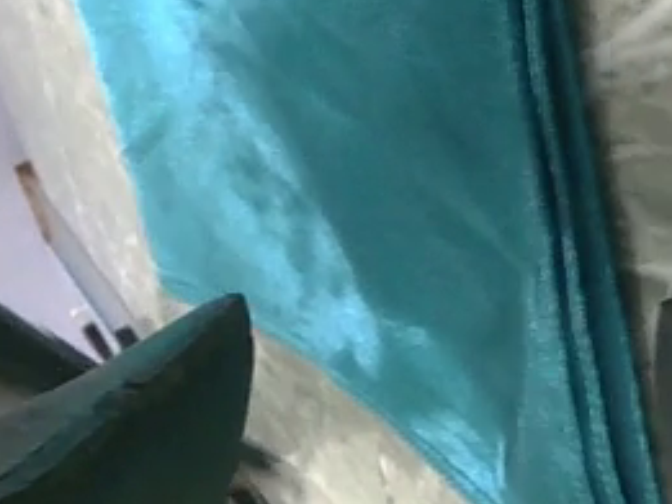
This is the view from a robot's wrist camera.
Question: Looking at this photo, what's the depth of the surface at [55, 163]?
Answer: 0.644 m

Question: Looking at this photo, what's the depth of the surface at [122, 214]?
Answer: 0.521 m

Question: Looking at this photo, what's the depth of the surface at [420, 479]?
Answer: 0.292 m

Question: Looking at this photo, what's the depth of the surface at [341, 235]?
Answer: 0.246 m

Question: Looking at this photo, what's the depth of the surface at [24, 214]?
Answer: 0.836 m

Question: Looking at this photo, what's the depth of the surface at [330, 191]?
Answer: 0.239 m

